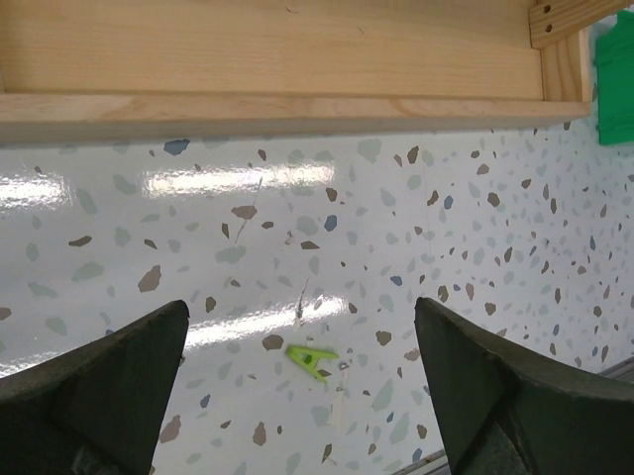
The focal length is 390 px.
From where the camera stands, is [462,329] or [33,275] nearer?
[462,329]

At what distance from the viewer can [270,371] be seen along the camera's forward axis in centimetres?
33.3

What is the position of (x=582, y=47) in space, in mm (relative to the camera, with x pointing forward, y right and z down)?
(433, 295, -220)

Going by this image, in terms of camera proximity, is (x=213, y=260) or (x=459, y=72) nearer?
(x=213, y=260)

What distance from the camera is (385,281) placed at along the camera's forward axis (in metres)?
0.385

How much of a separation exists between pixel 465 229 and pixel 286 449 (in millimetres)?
290

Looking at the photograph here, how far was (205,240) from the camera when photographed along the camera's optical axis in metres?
0.307

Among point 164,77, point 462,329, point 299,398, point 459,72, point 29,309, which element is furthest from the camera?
point 459,72

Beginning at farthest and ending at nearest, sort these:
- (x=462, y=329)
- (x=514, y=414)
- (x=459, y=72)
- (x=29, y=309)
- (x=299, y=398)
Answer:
(x=459, y=72) > (x=299, y=398) > (x=29, y=309) > (x=462, y=329) > (x=514, y=414)

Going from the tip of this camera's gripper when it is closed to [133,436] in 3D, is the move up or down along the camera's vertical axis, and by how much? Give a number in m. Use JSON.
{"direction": "down", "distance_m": 0.028}

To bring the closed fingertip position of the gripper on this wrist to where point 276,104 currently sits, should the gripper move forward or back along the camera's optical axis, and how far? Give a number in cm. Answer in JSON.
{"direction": "forward", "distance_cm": 12.7}

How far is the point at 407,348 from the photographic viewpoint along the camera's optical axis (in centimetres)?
39.9

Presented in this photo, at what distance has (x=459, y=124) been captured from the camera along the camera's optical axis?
391 mm

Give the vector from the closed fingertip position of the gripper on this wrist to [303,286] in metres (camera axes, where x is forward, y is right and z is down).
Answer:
(0.197, -0.009, 0.017)

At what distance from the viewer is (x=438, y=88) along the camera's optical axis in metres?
0.401

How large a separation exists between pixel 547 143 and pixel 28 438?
0.566 metres

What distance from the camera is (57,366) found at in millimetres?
85

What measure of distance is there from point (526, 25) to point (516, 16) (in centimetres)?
1.9

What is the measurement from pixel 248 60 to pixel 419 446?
0.414m

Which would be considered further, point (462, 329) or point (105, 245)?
point (105, 245)

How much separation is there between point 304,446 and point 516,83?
0.460 metres

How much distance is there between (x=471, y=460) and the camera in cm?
9.7

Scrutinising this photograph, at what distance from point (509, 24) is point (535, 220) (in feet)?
0.773

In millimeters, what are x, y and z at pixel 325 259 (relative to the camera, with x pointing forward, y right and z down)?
(354, 2, 17)

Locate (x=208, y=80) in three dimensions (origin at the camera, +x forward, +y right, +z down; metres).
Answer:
(0.298, -0.089, -0.124)

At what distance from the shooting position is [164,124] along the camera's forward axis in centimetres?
25.2

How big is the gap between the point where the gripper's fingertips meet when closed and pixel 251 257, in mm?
183
